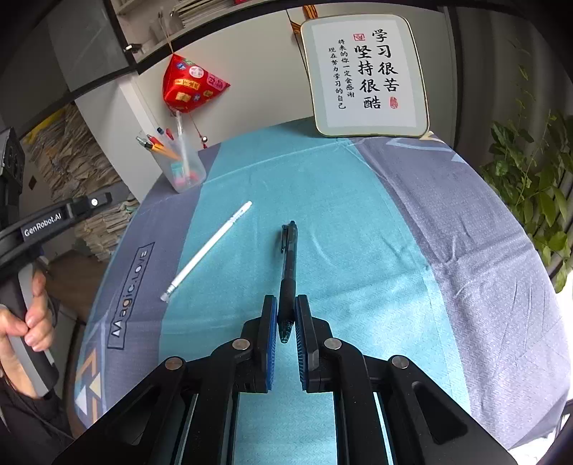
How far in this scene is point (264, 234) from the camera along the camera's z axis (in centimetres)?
23.1

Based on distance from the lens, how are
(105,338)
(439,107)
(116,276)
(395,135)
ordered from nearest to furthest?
(105,338) → (116,276) → (395,135) → (439,107)

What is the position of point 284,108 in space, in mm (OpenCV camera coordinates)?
(1, -421, 591)

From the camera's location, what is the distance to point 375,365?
6.6 cm

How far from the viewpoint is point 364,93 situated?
0.277 m

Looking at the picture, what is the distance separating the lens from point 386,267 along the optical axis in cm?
16.7

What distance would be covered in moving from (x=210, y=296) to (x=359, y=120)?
0.332 m

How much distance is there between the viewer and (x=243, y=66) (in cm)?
47.9

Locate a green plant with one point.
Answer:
(530, 186)

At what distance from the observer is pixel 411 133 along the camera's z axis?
27.8 centimetres

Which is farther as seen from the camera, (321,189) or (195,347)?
(321,189)

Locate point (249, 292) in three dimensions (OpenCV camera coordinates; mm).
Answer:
(-31, 42, 190)

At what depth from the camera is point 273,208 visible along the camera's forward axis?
0.837 feet

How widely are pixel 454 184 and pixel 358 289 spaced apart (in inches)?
7.28

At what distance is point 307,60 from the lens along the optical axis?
10.97 inches

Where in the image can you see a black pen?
(288, 254)

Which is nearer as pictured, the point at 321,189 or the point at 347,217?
the point at 347,217

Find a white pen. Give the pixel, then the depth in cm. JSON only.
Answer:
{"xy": [206, 249], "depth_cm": 23.8}

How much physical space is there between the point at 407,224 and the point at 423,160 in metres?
0.130

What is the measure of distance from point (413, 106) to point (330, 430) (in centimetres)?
40.9
